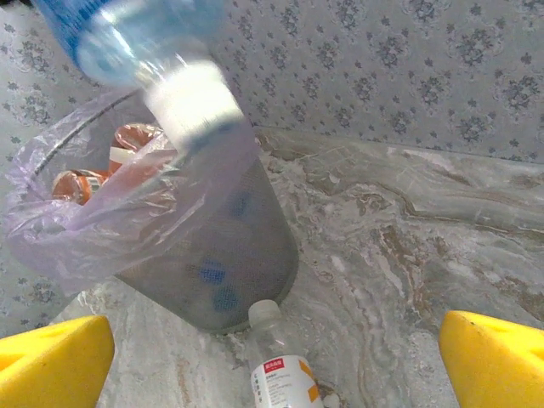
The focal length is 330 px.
Work out whether the spot at (348, 195) or the spot at (422, 308) is the more distant one. Answer: spot at (348, 195)
Estimate, in the real 3D scene, the distance from the spot at (415, 208) to the spot at (422, 308). Give it in inches. Answer: 6.2
What's the camera depth reading for the spot at (133, 240), in inches? Answer: 9.6
The spot at (268, 279) vs the spot at (132, 337): is the first one nearer the camera? Write 1 for yes and 0 for no. Answer: 1
